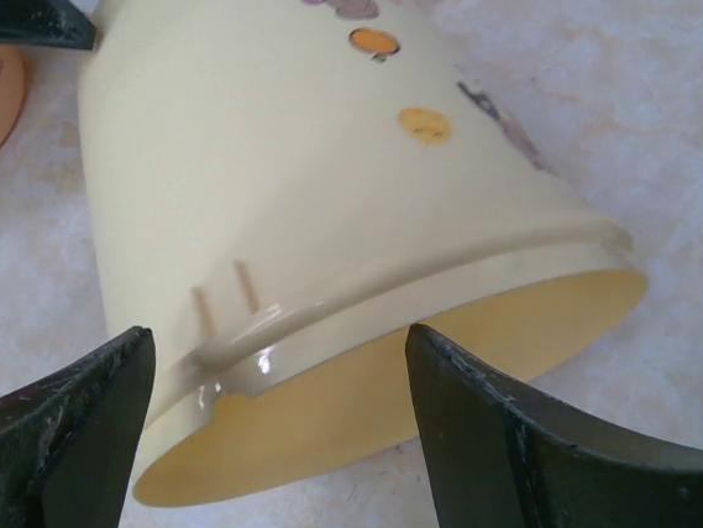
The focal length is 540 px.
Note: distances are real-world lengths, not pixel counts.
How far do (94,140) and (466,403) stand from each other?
0.634 ft

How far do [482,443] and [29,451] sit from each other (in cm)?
7.2

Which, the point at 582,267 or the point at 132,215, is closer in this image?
the point at 582,267

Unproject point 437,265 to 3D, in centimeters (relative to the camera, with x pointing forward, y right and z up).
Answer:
(13.8, 2.1, 0.0)

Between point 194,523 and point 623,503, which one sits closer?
point 623,503

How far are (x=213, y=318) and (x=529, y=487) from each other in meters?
0.096

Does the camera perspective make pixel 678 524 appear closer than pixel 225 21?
Yes

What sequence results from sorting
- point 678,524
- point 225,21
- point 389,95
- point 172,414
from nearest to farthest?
1. point 678,524
2. point 172,414
3. point 389,95
4. point 225,21

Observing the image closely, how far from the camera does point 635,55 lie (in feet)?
1.339

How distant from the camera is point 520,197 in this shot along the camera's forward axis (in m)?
0.154

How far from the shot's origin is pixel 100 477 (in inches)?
3.90

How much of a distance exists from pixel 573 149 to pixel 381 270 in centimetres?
31.0

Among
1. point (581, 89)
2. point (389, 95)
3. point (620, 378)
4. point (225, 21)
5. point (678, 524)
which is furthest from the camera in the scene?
point (581, 89)

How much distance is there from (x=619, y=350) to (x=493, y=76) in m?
0.221

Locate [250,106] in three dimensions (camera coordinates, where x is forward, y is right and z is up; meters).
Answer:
(0.179, -0.035, 0.053)

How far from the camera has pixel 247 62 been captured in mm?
189

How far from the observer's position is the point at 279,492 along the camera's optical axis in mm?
357

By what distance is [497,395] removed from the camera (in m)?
0.095

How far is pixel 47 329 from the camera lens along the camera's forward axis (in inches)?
17.03

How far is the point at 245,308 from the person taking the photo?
0.468 ft

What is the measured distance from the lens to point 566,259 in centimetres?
14.8

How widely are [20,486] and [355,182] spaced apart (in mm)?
112

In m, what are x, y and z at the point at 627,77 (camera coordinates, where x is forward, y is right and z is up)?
(0.404, 0.197, 0.135)
